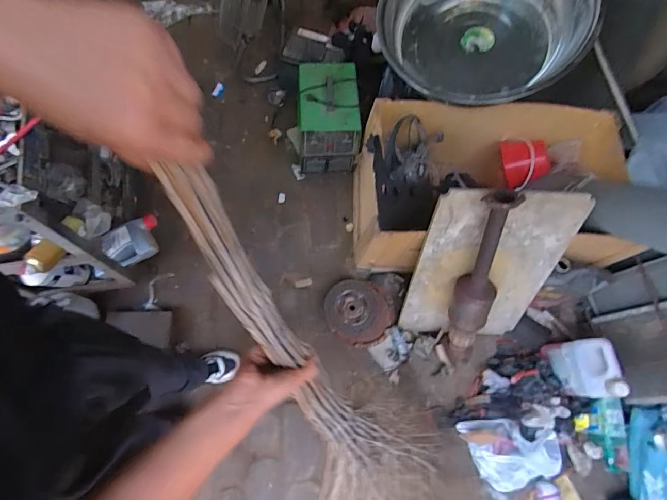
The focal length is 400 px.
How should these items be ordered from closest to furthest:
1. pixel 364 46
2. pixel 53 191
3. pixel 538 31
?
pixel 53 191
pixel 538 31
pixel 364 46

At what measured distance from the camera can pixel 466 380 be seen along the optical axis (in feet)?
4.601

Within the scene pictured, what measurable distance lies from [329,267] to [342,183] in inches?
13.38

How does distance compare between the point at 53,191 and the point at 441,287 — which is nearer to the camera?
the point at 53,191

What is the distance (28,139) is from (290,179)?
96.9 centimetres

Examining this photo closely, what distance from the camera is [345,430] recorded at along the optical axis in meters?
0.780

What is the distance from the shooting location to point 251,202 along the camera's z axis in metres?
1.544

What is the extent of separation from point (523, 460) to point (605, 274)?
2.071 feet

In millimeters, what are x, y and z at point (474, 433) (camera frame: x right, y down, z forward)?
(449, 595, 1343)

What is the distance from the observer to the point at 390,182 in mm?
1223

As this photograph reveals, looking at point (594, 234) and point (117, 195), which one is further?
point (117, 195)

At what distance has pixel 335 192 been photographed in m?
1.572

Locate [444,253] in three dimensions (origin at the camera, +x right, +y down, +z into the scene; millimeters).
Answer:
(320, 12, 1204)

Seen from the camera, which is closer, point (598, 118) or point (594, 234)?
point (594, 234)

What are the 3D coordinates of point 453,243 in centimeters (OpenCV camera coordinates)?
(33.5, -2.0, 117.5)

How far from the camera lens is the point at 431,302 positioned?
1.337 metres

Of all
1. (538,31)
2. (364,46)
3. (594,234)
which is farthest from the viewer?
(364,46)

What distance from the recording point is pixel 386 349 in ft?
4.541

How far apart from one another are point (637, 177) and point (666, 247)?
45.2cm

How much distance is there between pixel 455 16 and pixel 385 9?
249mm

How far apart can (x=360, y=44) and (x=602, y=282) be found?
1134mm

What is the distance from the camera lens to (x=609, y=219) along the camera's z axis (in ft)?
3.764

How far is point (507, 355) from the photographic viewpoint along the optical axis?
1430 mm
